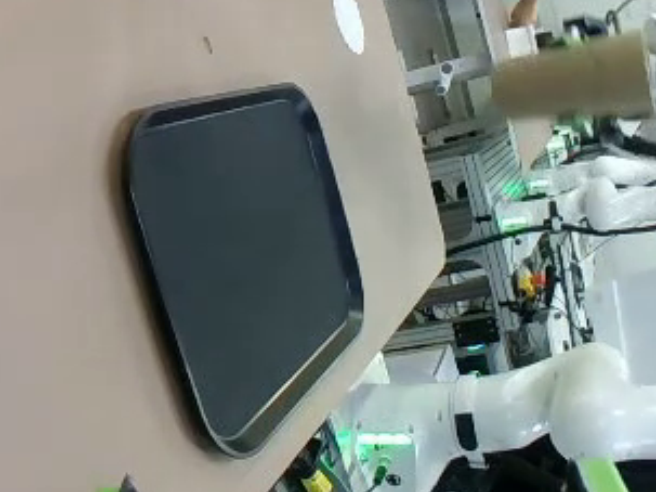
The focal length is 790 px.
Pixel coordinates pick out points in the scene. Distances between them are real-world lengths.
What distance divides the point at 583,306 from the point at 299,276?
2.148 metres

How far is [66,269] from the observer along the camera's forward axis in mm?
446

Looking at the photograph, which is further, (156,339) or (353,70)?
(353,70)

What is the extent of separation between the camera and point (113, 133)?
50.9 centimetres

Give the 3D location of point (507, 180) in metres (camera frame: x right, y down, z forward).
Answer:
(0.635, -0.228, 2.727)

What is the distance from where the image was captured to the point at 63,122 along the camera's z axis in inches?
18.24

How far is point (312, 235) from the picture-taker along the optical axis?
0.765 meters

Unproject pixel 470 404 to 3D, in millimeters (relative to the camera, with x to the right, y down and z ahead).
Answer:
(194, 217, 1051)

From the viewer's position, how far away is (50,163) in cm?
44.6

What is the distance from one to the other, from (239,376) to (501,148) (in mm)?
2358

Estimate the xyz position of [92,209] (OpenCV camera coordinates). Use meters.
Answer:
(-0.148, -0.022, 0.477)

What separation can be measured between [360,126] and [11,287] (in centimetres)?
60.7

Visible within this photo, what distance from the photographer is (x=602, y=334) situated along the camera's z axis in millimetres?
2560

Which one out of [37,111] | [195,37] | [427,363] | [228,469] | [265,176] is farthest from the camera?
[427,363]

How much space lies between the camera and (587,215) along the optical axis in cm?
232.8

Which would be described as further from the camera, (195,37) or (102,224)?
(195,37)

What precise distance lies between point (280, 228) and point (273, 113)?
11.1 cm

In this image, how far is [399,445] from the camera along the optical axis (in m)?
1.069

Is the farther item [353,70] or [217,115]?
[353,70]

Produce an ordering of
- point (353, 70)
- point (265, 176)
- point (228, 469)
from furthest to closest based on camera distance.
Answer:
point (353, 70) > point (265, 176) > point (228, 469)

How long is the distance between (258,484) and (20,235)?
28.4cm

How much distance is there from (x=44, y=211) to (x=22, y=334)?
0.075m

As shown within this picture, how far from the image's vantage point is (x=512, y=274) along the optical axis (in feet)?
8.116
